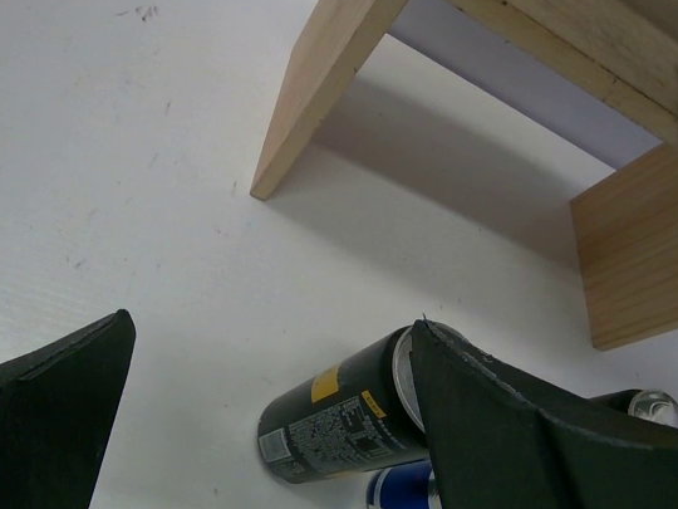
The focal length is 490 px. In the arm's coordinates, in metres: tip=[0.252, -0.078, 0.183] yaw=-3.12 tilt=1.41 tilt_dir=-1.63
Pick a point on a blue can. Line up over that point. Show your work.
Blue can: pixel (404, 505)
Going straight down, the gripper lands at: (150, 432)
Error right in the image ≈ 0.144 m
Error up in the image ≈ -0.036 m
Image right, in the arm's axes = (cos(yaw), sin(yaw)) = (cos(-3.12), sin(-3.12)) = (-1.000, -0.022)
Image up, in the arm's axes = (-sin(yaw), cos(yaw)) = (0.022, -1.000)
Move = error right × image right + error up × image up = 0.144 × (-1.000, -0.022) + (-0.036) × (0.022, -1.000) = (-0.145, 0.033) m
Target = tip + move = (0.252, -0.078) + (-0.145, 0.033) = (0.107, -0.045) m
Length of the move = √((-0.145)² + 0.033²) = 0.149 m
Lined up to begin with (within 0.02 m)? 0.149 ≥ 0.02, so no
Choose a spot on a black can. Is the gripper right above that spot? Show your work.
Black can: pixel (350, 419)
Going straight down, the gripper lands at: (150, 432)
Error right in the image ≈ 0.067 m
Error up in the image ≈ -0.006 m (measured in the arm's xy plane; from this camera angle, the point appears above the landing spot)
Image right, in the arm's axes = (cos(yaw), sin(yaw)) = (cos(-3.12), sin(-3.12)) = (-1.000, -0.022)
Image up, in the arm's axes = (-sin(yaw), cos(yaw)) = (0.022, -1.000)
Move = error right × image right + error up × image up = 0.067 × (-1.000, -0.022) + (-0.006) × (0.022, -1.000) = (-0.067, 0.005) m
Target = tip + move = (0.252, -0.078) + (-0.067, 0.005) = (0.185, -0.073) m
Length of the move = √((-0.067)² + 0.005²) = 0.067 m
Lined up (within 0.02 m)? 0.067 ≥ 0.02, so no
